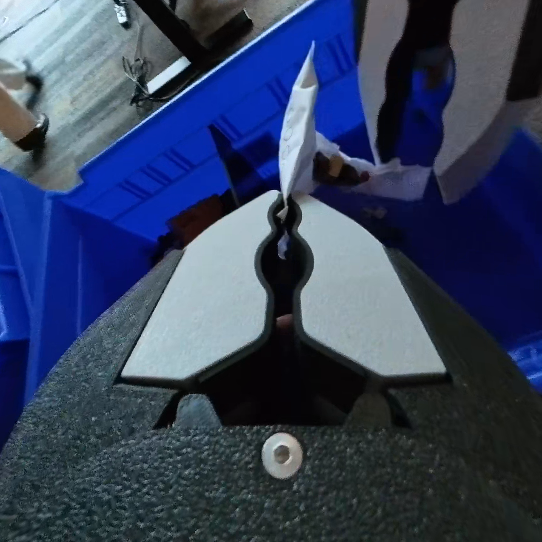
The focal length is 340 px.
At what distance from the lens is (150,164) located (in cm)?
25.8

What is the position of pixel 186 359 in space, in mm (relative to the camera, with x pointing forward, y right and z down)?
(72, -16, 16)

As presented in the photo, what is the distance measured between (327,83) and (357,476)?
0.795 ft

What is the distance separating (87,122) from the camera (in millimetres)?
1707

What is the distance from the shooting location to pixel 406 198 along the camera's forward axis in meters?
0.19

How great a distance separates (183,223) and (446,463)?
0.859ft

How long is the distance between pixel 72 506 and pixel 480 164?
157 mm

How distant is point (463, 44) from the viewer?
0.11 m

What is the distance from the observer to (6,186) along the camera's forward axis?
0.31m

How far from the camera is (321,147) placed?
0.15 m

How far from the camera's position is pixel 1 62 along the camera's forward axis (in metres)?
1.84

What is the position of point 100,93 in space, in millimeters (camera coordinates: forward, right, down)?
(1718, -905, -953)

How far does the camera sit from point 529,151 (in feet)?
0.51

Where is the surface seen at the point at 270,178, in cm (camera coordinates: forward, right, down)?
(29.2, 0.0, -8.4)

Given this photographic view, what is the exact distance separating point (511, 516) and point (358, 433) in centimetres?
2.0

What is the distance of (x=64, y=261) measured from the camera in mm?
252
